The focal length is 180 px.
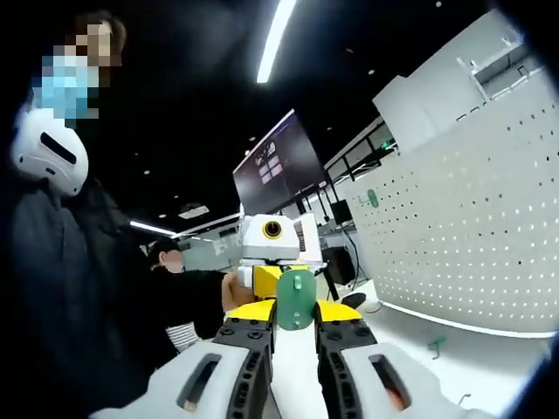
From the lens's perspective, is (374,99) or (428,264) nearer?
(428,264)

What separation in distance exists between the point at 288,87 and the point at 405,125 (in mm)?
1798

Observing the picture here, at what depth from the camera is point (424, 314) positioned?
298 millimetres

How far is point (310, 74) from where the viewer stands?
1767 mm

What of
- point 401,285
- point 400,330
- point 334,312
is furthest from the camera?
point 401,285

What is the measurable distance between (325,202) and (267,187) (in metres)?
4.214

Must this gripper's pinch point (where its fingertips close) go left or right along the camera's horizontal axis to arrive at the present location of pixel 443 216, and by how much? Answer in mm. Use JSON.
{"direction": "right", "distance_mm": 244}

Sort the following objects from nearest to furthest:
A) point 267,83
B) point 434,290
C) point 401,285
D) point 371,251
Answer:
1. point 434,290
2. point 401,285
3. point 371,251
4. point 267,83

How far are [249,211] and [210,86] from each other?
153.7cm

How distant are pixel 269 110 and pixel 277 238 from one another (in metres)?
2.500

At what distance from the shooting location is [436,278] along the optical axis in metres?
0.263

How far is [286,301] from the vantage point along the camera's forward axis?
101 mm

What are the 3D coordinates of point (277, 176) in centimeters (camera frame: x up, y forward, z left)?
(16.9, 81.7, 5.6)

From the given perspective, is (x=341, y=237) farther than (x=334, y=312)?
Yes

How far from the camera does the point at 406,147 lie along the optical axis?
229.0 cm

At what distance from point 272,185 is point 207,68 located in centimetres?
151.1

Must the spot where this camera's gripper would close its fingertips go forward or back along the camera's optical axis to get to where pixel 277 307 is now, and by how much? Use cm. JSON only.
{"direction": "back", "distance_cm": 2.7}

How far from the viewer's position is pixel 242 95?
180.7cm

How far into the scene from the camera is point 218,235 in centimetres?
563.3

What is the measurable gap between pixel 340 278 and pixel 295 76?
2823 millimetres

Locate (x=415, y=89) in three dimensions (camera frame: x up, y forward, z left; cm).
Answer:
(183.5, 176.8, -183.8)

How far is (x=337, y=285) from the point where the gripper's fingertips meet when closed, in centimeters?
285.0

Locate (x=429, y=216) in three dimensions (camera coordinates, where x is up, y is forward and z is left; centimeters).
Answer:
(-0.4, 26.0, -24.7)

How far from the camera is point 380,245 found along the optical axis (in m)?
0.417

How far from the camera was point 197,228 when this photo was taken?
5708 millimetres

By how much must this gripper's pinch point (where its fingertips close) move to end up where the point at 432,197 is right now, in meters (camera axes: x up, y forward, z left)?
(0.084, 0.116, -0.230)

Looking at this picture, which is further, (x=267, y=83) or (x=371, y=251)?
(x=267, y=83)
